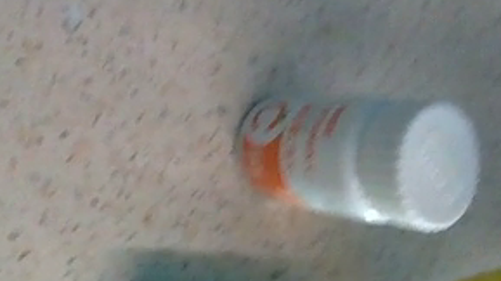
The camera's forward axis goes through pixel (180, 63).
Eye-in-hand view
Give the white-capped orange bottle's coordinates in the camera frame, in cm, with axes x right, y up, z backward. (6.2, -3.1, -21.3)
